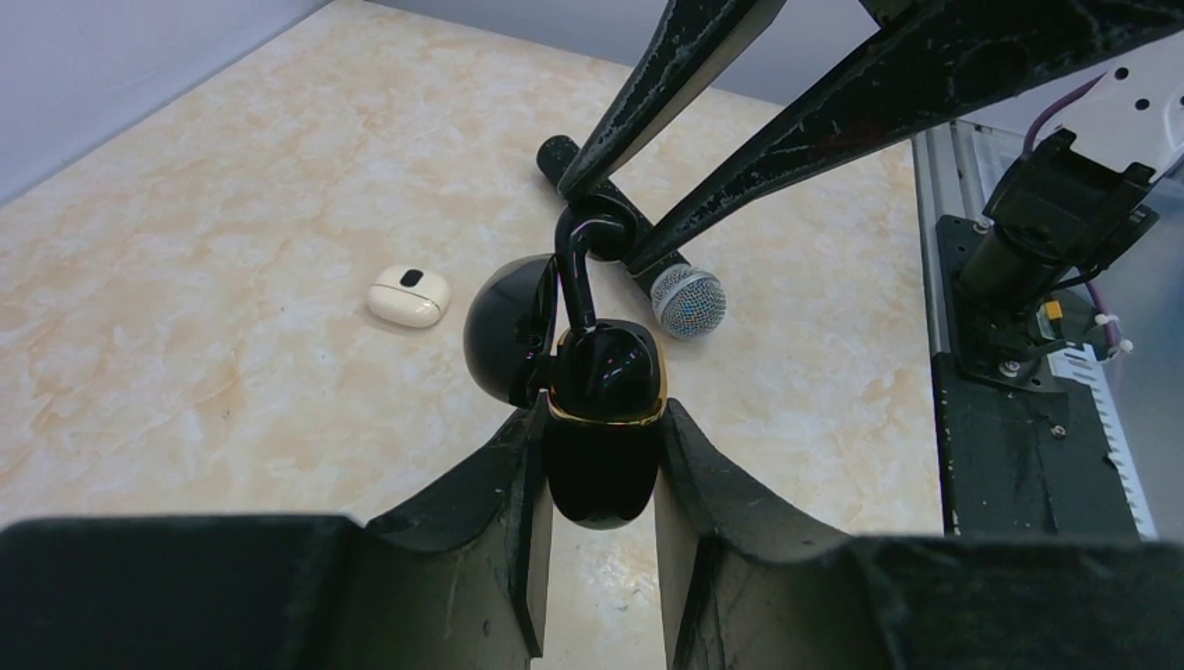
Between the glossy black charging case located at (x=603, y=419) and the small white case located at (x=408, y=298), the object deeper in the scene is the small white case.
Side to side, the width of the small white case located at (x=408, y=298) is about 0.054 m.
